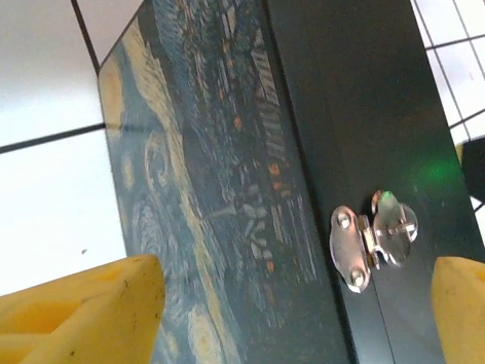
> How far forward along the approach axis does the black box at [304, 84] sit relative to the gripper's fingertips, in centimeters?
Approx. 4.8 centimeters.
